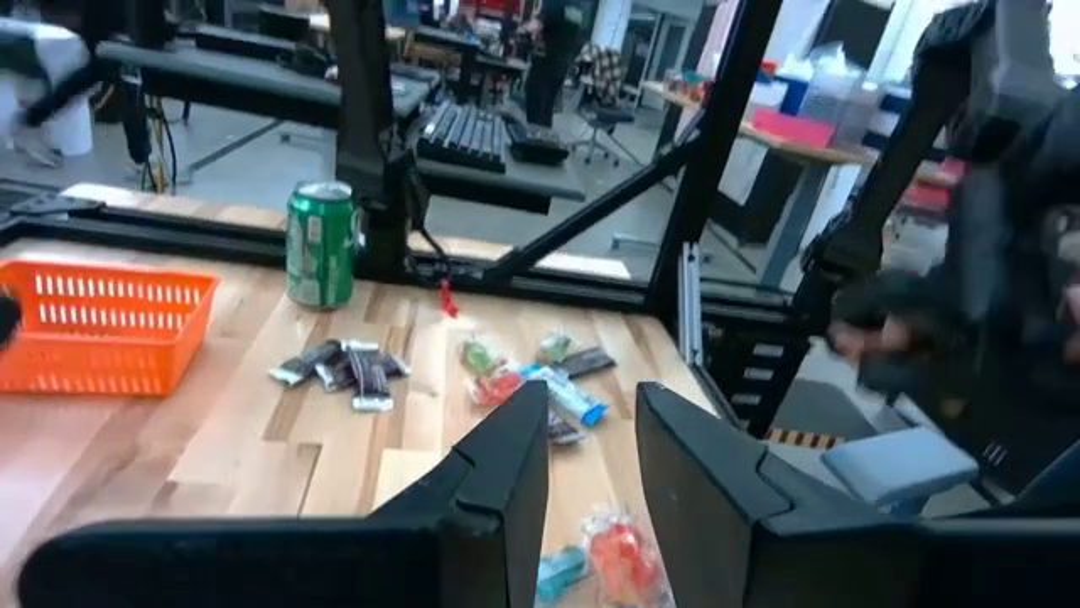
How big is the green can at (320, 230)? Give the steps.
Physical size ≈ 12.5 cm
Endpoints: (320, 183), (320, 308)
Size in pixels = 308 - 183 = 125 px
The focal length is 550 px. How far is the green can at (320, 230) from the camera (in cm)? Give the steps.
Distance from the camera = focal length * physical size / size in pixels = 550 * 12.5 / 125 = 55.0 cm
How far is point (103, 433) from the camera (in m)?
0.368
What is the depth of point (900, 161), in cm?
64.0
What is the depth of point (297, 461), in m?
0.383
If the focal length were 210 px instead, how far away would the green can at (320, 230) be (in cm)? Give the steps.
Distance from the camera = focal length * physical size / size in pixels = 210 * 12.5 / 125 = 21.0 cm
